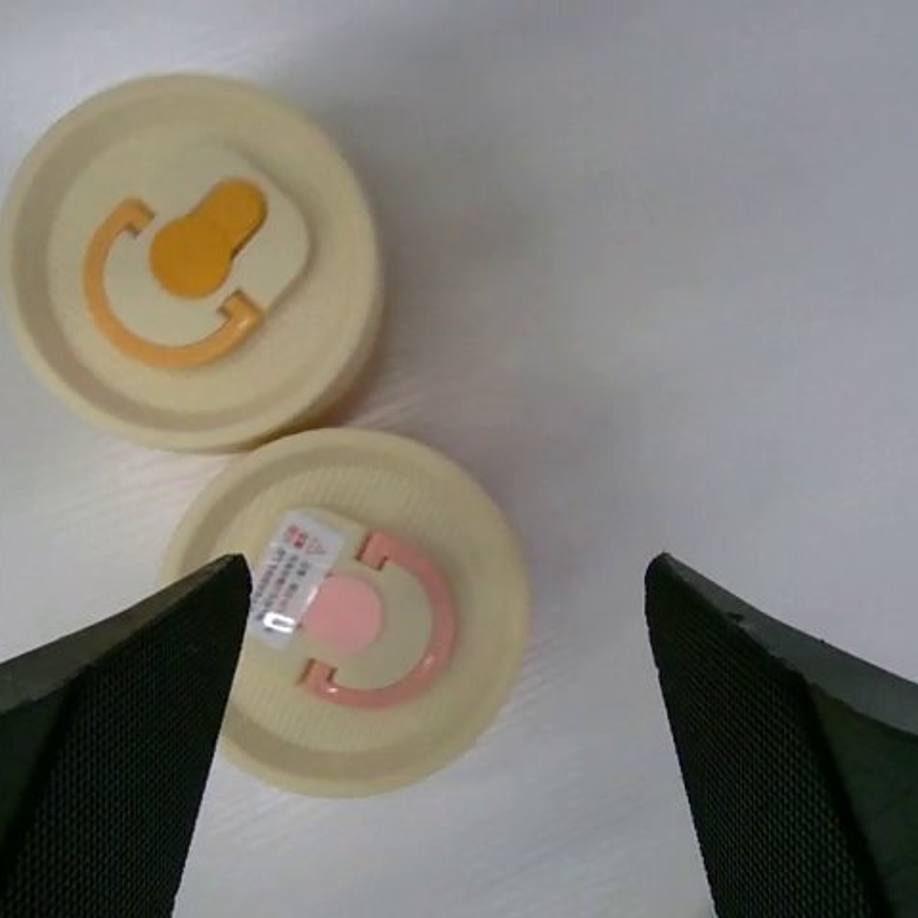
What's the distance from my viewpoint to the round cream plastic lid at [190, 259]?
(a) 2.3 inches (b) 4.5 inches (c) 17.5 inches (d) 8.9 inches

(d)

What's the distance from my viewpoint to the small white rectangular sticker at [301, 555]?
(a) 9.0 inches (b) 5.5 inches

(a)

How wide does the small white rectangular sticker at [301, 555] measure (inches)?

0.7 inches

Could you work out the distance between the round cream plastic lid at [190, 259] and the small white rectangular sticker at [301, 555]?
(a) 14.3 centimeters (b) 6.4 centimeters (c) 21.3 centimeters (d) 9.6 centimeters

(d)

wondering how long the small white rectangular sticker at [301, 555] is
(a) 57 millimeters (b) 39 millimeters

(b)

